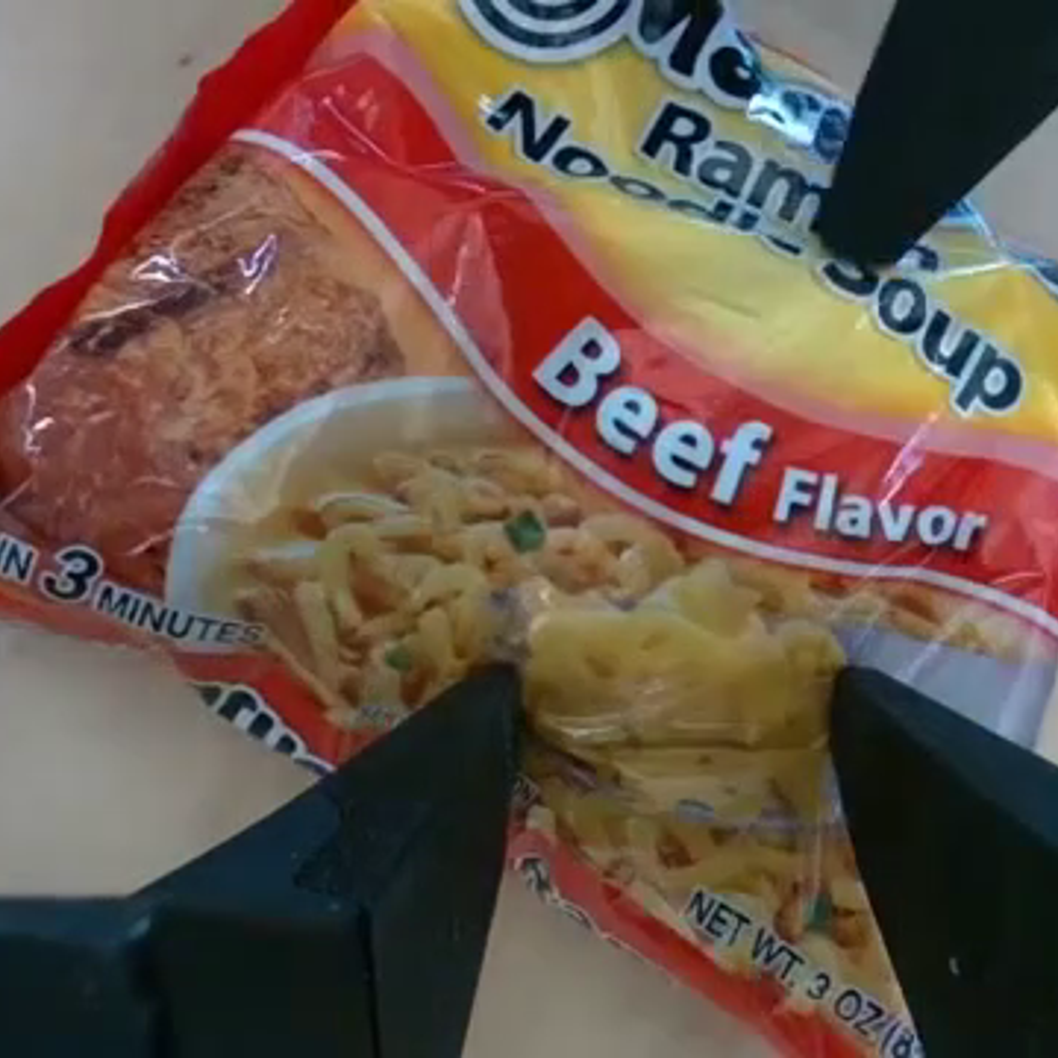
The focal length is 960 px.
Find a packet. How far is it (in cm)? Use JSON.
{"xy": [459, 398], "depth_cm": 10.7}
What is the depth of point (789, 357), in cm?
10.8
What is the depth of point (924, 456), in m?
0.109
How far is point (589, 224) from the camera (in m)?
0.107
